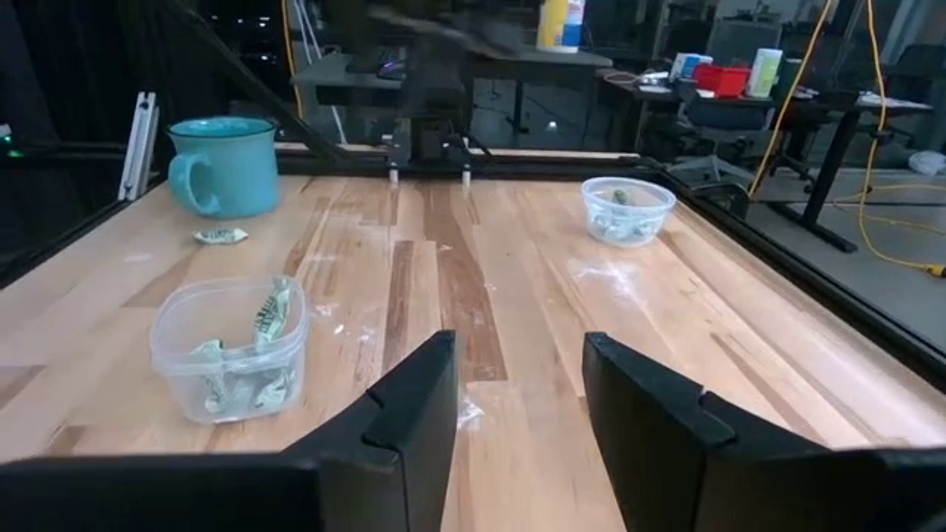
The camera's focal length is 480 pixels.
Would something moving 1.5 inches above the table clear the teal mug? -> no
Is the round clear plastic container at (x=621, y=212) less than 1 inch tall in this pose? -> no
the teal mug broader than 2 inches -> yes
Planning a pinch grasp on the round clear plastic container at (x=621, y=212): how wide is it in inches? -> 3.5 inches
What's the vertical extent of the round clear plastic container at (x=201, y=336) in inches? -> 2.3 inches
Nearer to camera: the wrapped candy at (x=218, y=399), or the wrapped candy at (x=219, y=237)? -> the wrapped candy at (x=218, y=399)
